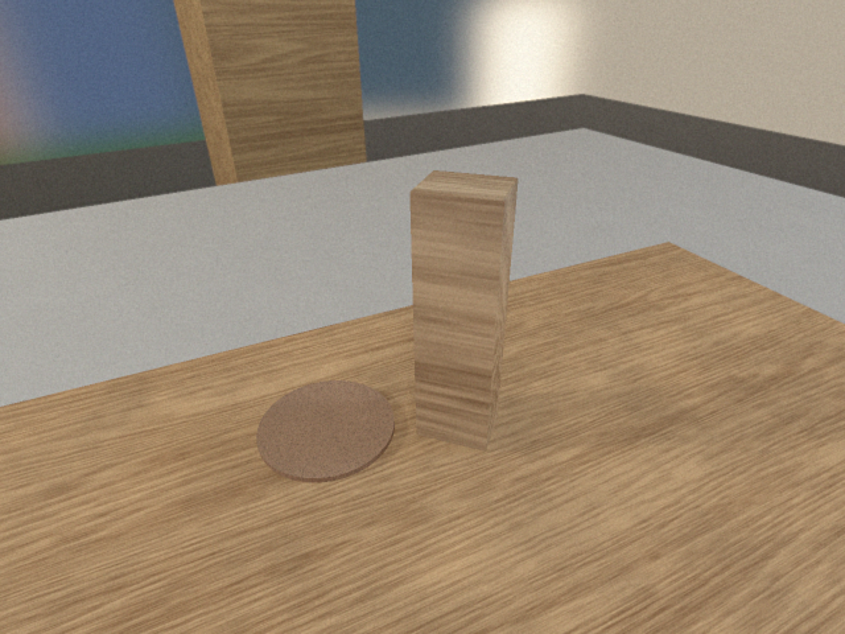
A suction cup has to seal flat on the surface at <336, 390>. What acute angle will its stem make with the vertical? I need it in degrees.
0°
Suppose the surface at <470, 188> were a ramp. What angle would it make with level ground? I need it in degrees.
0°
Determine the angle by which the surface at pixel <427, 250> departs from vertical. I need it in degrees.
0°
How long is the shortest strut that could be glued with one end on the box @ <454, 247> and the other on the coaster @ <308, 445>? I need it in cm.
1.5 cm
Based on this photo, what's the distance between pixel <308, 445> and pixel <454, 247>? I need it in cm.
16.0 cm
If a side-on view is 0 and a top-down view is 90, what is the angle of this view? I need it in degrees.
32°
